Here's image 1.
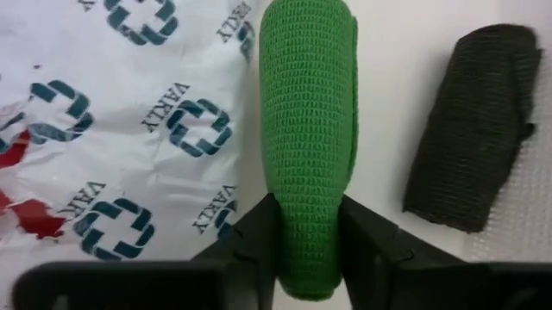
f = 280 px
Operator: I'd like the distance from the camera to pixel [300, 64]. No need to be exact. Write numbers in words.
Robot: nine centimetres
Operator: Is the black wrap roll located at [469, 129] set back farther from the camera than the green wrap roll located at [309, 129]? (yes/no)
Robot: yes
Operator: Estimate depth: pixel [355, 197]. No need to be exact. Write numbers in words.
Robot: sixteen centimetres
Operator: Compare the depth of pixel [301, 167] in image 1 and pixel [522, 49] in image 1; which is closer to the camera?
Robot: pixel [301, 167] in image 1
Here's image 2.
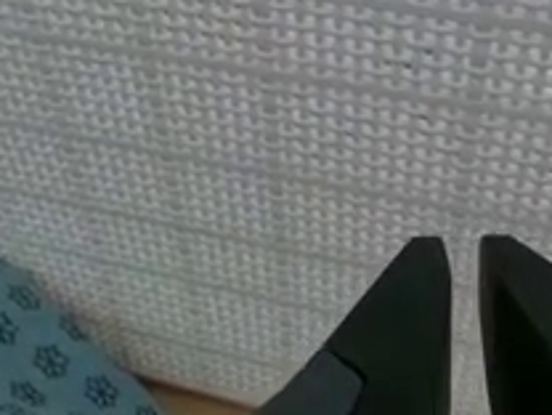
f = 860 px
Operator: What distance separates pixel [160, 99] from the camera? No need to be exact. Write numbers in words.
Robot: eighteen centimetres
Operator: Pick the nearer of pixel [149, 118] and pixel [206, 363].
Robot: pixel [149, 118]
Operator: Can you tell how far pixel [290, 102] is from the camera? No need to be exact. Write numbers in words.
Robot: sixteen centimetres
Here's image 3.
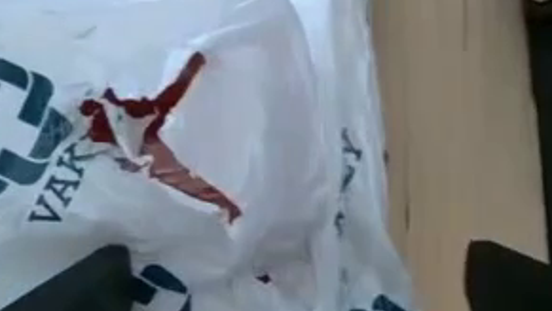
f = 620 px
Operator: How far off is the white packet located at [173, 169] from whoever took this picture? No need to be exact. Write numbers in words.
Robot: nine centimetres
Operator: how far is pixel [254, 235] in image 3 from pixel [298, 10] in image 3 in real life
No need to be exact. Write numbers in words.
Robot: three centimetres
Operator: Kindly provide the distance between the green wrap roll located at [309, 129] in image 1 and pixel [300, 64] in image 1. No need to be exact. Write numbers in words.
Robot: two centimetres
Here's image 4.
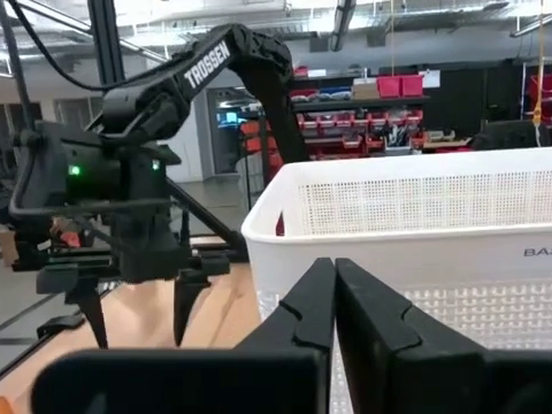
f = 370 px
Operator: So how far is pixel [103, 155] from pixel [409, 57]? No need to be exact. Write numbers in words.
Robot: four hundred twenty-nine centimetres
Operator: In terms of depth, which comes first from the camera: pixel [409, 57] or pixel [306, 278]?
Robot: pixel [306, 278]
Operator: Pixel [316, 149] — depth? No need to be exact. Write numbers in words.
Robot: two hundred thirty-one centimetres
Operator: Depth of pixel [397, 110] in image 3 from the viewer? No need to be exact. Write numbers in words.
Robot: fourteen centimetres
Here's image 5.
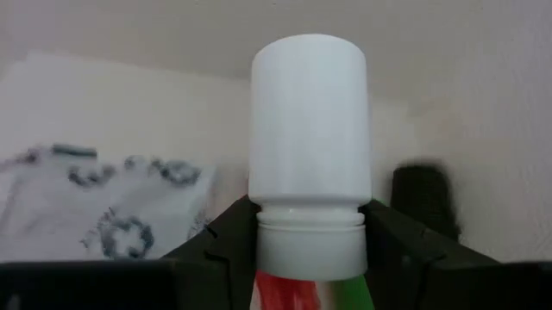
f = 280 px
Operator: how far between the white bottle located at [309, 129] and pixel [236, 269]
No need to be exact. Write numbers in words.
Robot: four centimetres
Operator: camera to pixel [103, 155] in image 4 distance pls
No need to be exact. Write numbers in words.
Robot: thirty-five centimetres
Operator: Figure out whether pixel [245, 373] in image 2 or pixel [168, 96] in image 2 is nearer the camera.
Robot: pixel [168, 96] in image 2
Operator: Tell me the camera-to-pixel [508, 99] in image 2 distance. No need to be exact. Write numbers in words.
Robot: fifteen centimetres
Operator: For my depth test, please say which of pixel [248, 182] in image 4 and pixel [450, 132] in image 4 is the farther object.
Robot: pixel [450, 132] in image 4
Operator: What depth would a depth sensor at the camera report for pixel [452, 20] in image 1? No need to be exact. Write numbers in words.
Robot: seventeen centimetres
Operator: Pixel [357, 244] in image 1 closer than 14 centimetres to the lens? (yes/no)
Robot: yes
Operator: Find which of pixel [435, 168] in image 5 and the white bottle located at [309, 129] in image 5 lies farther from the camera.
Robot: pixel [435, 168] in image 5
